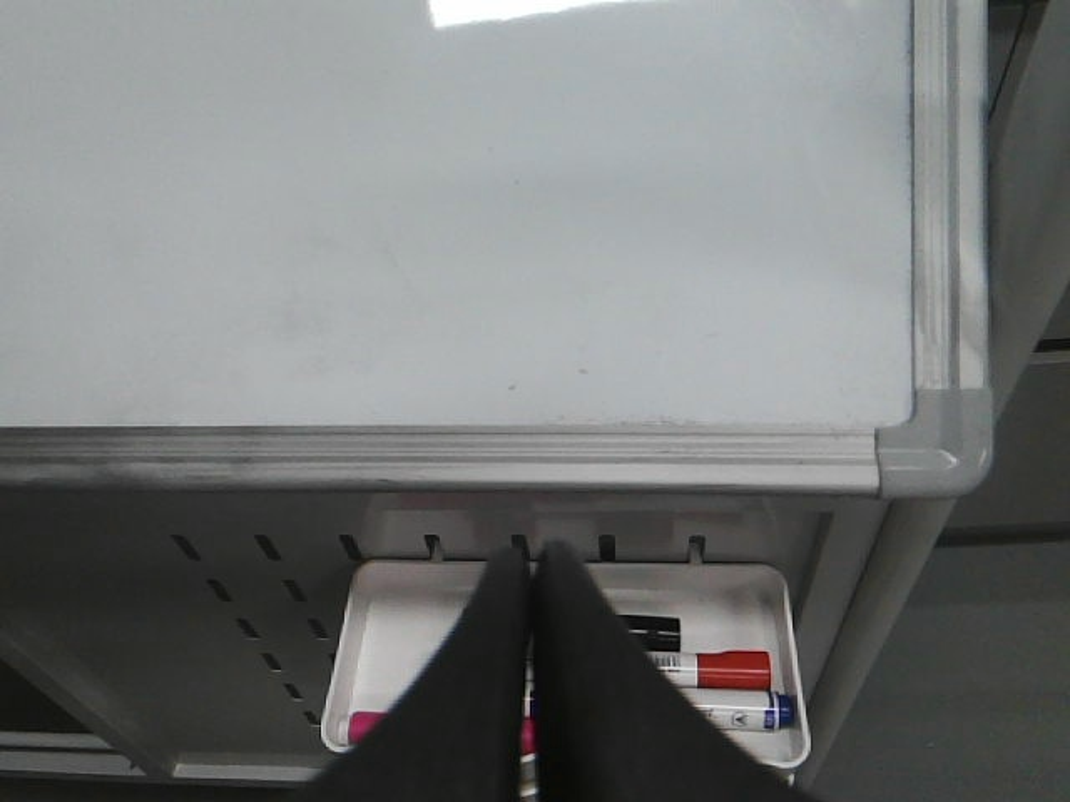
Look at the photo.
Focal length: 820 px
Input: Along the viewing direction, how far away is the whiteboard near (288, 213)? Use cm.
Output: 25.6 centimetres.
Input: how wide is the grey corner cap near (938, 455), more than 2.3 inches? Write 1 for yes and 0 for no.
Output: 0
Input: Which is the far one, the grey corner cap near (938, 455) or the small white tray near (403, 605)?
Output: The small white tray.
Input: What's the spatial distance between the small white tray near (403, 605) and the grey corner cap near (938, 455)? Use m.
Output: 0.252 metres.
